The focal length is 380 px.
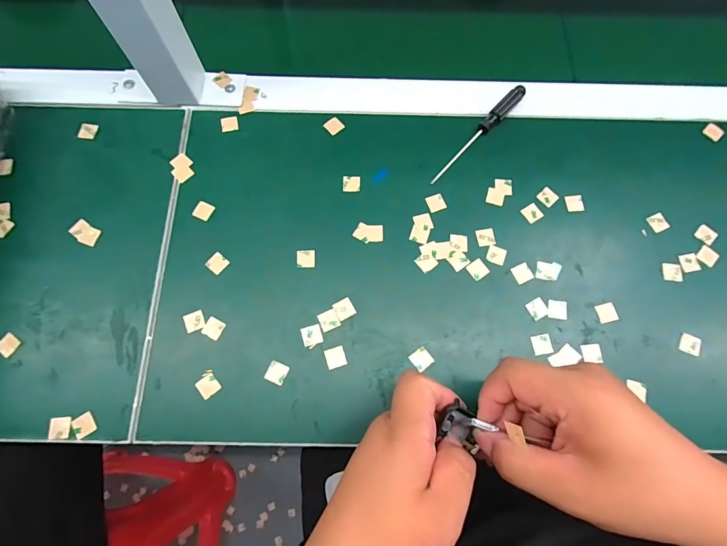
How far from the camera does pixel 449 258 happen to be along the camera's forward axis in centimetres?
33.4

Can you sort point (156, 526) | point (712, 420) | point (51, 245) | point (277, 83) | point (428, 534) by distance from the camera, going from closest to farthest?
point (428, 534), point (712, 420), point (51, 245), point (277, 83), point (156, 526)

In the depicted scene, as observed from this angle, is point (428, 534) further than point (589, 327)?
No

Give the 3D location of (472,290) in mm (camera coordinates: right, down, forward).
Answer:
(93, 15, 327)

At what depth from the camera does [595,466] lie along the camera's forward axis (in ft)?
0.664

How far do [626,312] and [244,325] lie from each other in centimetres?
32.0

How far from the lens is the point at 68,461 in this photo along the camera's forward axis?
502mm

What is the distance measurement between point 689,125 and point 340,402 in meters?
0.426

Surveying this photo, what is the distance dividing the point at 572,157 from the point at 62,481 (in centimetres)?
69.7

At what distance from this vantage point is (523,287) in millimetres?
328

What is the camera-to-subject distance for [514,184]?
13.98 inches

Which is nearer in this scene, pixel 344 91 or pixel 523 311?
pixel 523 311

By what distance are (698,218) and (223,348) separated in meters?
0.432

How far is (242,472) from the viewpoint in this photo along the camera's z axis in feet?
3.059

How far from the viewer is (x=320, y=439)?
29.2 centimetres

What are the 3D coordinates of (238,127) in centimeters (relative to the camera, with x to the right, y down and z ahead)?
(-12.0, -13.9, 37.0)

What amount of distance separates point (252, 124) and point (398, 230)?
177 mm

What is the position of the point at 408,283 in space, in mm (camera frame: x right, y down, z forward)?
(38, 9, 327)

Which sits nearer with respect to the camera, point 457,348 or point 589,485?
point 589,485

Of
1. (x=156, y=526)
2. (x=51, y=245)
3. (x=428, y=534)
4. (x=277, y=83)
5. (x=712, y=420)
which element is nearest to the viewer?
(x=428, y=534)

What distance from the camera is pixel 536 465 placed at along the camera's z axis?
0.219 meters

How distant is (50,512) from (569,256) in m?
0.639

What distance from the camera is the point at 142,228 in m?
0.335
